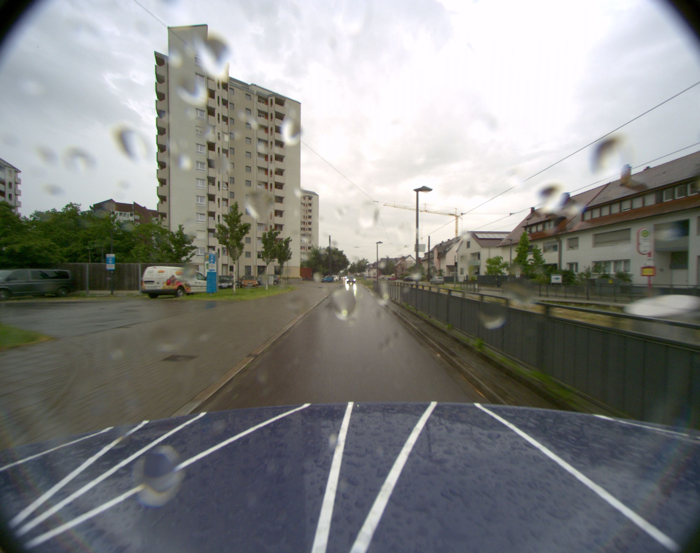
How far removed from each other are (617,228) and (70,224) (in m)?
77.7

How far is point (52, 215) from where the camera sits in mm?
43605

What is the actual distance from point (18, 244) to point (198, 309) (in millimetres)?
18121

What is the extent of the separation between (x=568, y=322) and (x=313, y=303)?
37.0 ft

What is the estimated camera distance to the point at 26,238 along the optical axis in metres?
17.7

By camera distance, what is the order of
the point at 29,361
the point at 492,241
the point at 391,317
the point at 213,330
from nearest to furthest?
1. the point at 29,361
2. the point at 213,330
3. the point at 391,317
4. the point at 492,241

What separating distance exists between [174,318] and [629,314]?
1695 centimetres

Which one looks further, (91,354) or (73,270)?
(73,270)

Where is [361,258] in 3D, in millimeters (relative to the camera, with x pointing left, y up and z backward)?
(-2832, 5919, -71153)

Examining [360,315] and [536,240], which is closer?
[360,315]

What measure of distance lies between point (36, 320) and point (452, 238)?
242 ft

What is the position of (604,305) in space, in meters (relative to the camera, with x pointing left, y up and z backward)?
(-11.20, -1.15, -10.85)

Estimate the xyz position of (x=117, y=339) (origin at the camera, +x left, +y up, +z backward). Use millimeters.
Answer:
(5691, -1461, -5984)

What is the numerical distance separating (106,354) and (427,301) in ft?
24.7

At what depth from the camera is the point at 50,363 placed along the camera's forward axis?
4383mm

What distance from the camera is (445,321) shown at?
5.80 metres

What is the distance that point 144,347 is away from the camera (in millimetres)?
5468

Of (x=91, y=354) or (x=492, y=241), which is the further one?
(x=492, y=241)

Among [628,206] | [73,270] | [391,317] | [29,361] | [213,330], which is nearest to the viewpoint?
[29,361]

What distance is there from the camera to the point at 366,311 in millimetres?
10857

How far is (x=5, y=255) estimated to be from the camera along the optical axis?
16668 mm

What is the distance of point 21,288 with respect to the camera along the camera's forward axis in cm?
1501

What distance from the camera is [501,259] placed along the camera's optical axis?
3413 cm
